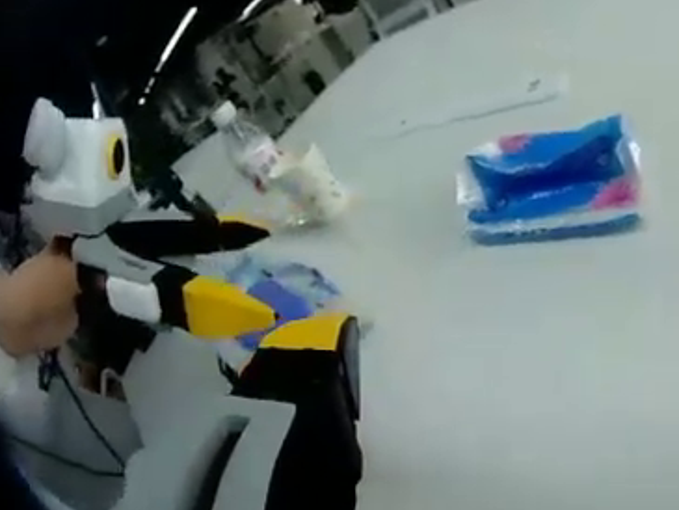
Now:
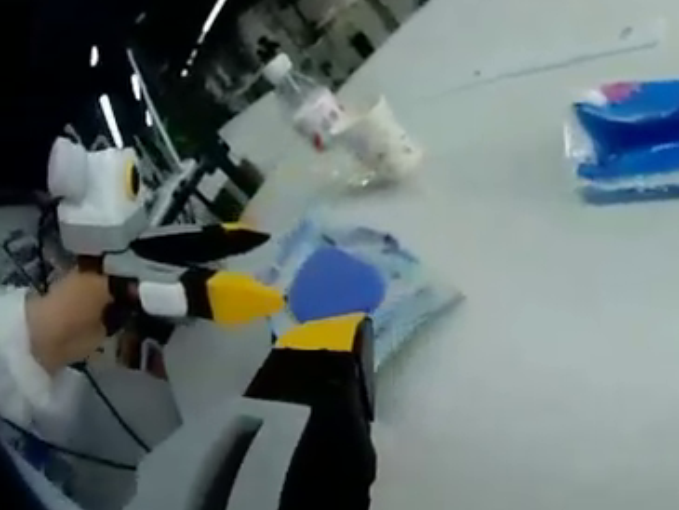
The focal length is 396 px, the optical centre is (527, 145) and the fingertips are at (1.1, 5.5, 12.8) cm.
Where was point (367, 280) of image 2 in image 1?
[297, 309]
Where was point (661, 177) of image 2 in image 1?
[538, 222]
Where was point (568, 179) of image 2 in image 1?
[461, 223]
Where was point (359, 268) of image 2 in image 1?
[291, 299]
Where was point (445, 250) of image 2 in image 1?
[364, 285]
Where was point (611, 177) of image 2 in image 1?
[497, 221]
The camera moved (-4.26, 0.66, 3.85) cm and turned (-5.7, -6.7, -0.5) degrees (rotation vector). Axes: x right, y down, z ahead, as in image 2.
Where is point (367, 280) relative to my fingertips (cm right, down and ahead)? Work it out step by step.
Match in image 1: (297, 309)
Lens distortion: too large to triangulate
Depth ≈ 26.8 cm
Right of the camera ≈ -12.0 cm
Down from the camera ≈ 10.2 cm
From the fingertips = (right, down, depth) − fingertips = (-12.0, 10.2, 26.8) − (1.1, 5.5, 12.8) = (-13.1, 4.7, 14.0) cm
If I closed now, would that point be between the fingertips? no
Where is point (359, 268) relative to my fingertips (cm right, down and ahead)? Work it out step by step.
Match in image 1: (291, 299)
Lens distortion: too large to triangulate
Depth ≈ 28.1 cm
Right of the camera ≈ -13.2 cm
Down from the camera ≈ 9.8 cm
From the fingertips = (right, down, depth) − fingertips = (-13.2, 9.8, 28.1) − (1.1, 5.5, 12.8) = (-14.3, 4.3, 15.3) cm
If I closed now, would that point be between the fingertips? no
